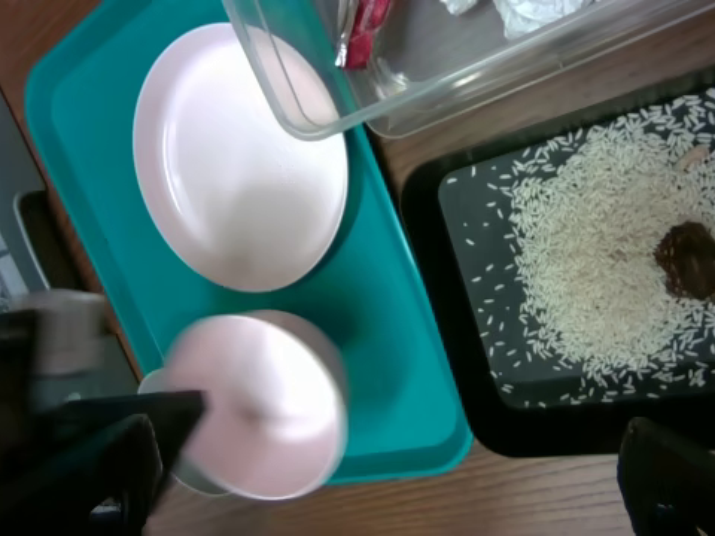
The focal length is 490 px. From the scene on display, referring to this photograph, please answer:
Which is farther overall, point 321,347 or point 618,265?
point 321,347

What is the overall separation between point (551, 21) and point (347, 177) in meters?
0.151

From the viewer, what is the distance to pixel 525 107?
0.269m

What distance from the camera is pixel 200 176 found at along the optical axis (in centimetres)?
38.1

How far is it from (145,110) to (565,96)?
0.296m

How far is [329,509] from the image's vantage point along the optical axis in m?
0.431

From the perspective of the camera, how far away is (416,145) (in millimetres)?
305

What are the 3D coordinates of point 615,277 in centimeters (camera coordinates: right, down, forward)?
(14.5, 0.5, 26.3)

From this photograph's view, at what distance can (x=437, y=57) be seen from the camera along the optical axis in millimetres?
280

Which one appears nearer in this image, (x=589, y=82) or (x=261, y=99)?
(x=589, y=82)

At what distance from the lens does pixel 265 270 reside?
1.221 ft

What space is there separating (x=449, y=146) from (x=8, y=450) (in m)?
0.277

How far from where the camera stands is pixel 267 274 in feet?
1.213

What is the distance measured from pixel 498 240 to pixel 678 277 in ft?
0.326

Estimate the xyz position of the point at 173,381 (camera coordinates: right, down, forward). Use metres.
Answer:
(-0.118, 0.074, 0.319)

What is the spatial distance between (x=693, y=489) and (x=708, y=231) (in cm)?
22.3

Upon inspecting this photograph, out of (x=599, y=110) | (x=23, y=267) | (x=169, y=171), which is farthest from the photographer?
(x=23, y=267)

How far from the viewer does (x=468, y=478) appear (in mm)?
358

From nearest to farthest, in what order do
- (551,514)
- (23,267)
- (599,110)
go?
(599,110), (551,514), (23,267)

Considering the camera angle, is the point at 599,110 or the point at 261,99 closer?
the point at 599,110

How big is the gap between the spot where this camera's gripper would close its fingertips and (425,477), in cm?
31.2

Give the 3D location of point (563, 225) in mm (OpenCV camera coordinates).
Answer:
(120, -25, 273)

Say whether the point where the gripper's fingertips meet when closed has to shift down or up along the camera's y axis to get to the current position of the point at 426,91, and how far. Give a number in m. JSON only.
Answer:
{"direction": "up", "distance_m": 0.109}

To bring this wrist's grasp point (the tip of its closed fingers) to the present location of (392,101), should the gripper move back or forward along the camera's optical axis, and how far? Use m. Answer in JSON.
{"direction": "forward", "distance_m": 0.111}

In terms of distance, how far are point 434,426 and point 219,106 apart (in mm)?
282

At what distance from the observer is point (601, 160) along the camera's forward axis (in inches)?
10.08

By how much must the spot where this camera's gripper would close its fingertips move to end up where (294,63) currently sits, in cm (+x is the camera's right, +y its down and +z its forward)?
(-3.6, -13.5, 14.3)
